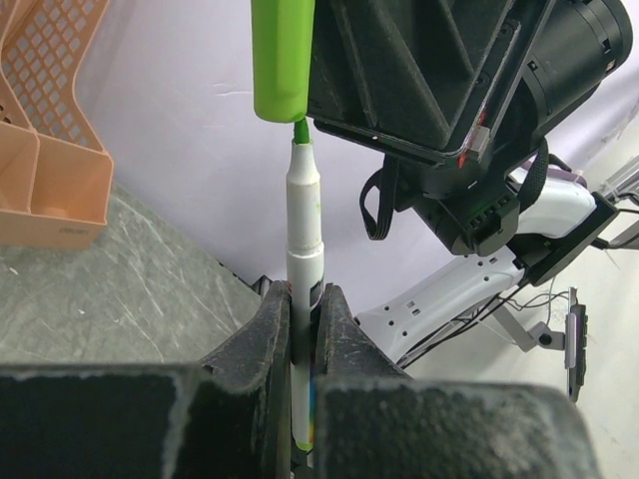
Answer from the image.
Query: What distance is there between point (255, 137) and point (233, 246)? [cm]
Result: Around 19.4 cm.
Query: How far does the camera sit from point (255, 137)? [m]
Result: Around 0.671 m.
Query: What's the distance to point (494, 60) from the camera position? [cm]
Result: Around 12.9 cm.
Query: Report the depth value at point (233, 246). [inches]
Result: Around 29.4 in.
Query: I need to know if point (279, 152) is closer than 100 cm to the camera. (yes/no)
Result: Yes.
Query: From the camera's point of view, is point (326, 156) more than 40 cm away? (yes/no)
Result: Yes.
